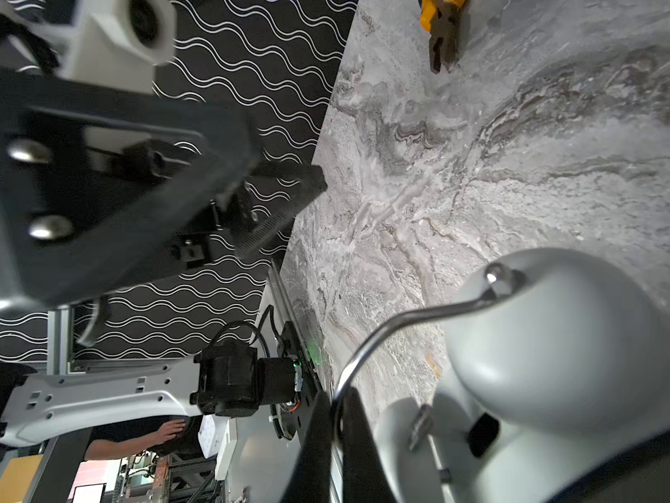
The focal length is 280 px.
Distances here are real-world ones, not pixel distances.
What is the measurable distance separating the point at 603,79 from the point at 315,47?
0.515 metres

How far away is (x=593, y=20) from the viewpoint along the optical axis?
168mm

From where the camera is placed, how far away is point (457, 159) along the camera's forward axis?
0.808 ft

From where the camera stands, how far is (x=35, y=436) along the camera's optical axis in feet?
1.012

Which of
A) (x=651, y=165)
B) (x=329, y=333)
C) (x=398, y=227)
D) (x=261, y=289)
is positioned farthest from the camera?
(x=261, y=289)

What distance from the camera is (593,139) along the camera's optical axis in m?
0.160

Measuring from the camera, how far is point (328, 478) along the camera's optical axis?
62 mm

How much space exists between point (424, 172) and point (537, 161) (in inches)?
4.15

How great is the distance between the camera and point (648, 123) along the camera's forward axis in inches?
5.54

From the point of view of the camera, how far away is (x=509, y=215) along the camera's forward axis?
19.8 cm

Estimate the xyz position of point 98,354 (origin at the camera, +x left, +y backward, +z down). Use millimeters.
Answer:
(527, -642, 214)

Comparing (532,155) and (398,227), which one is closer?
(532,155)

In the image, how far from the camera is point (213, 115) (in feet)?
0.297

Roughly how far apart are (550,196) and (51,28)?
0.255 meters

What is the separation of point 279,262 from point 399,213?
1.362ft

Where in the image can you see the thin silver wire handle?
[386,330]

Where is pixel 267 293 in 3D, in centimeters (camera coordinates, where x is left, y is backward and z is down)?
(16.3, -68.7, 9.3)

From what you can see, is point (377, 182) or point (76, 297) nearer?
point (76, 297)
